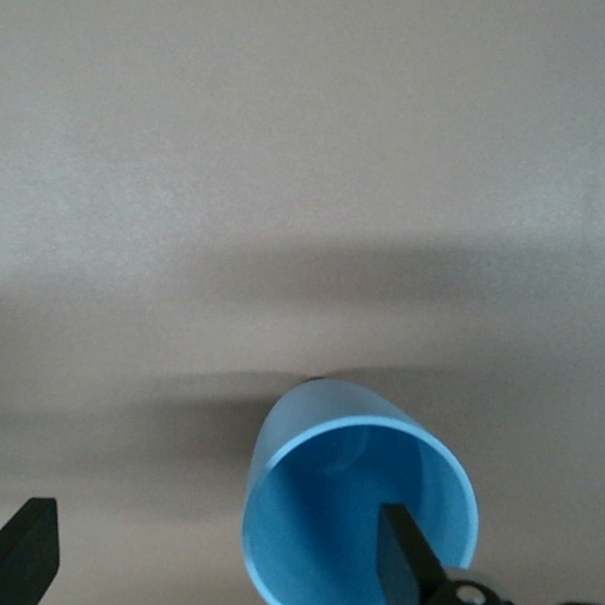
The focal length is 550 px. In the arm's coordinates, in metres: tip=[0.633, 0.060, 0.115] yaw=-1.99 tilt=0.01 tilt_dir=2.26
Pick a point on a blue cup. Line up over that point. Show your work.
Blue cup: pixel (340, 454)
Where the gripper would land: (234, 425)
Gap right in the image ≈ 0.054 m
Gap up in the image ≈ -0.016 m
Image right, in the arm's axes = (cos(yaw), sin(yaw)) = (cos(-1.99), sin(-1.99)) = (-0.407, -0.913)
Image up, in the arm's axes = (-sin(yaw), cos(yaw)) = (0.913, -0.407)
Move = gap right · image right + gap up · image up = 0.054 · (-0.407, -0.913) + (-0.016) · (0.913, -0.407) = (-0.037, -0.043) m
Goal = tip + move = (0.633, 0.060) + (-0.037, -0.043) = (0.596, 0.017) m
Distance to move = √((-0.037)² + (-0.043)²) = 0.057 m
Lined up already (within 0.02 m)? 0.057 ≥ 0.02, so no
